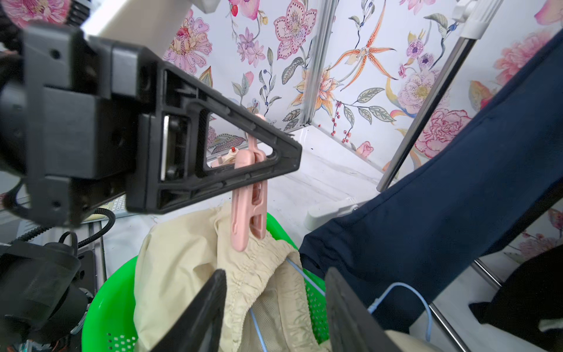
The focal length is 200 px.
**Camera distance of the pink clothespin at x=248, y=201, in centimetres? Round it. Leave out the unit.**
12

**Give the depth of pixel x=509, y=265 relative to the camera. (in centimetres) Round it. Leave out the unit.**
43

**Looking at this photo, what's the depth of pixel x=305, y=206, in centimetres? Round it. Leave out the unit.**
49

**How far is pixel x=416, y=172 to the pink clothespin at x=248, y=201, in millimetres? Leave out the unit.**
182

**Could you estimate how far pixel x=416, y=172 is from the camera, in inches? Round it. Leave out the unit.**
8

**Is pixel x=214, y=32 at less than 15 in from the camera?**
No.

